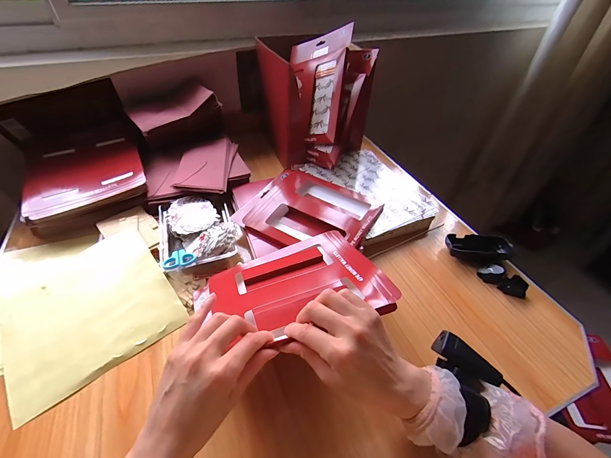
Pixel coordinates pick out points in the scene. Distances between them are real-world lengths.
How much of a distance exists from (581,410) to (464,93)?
119.6 centimetres

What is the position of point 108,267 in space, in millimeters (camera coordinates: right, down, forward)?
(-321, 63, 475)

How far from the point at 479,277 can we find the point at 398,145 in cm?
147.6

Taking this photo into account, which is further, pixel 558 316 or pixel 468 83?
pixel 468 83

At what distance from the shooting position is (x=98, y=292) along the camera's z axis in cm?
43.5

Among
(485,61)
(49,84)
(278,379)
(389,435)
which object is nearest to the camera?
(389,435)

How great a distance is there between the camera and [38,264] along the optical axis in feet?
1.614

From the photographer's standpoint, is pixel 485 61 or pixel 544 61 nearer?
pixel 544 61

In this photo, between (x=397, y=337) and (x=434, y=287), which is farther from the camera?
(x=434, y=287)

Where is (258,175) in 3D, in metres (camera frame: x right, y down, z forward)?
(-0.115, -0.133, 0.716)

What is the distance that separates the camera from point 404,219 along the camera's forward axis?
0.559 m

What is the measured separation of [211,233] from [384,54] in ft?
4.865

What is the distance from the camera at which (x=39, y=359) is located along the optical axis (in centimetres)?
38.0

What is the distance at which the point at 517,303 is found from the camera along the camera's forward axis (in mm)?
468

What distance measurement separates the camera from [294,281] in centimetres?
42.5

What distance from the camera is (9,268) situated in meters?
0.488

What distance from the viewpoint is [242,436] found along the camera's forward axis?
33.4 cm

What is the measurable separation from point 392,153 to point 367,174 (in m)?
1.322

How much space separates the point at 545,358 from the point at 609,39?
1.186 meters

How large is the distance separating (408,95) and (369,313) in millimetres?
1574

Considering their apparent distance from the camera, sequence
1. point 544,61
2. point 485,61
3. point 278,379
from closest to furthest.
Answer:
point 278,379
point 544,61
point 485,61

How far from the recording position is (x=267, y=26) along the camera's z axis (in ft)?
2.523

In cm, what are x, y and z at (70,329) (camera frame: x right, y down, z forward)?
(-32.2, 13.8, 40.0)
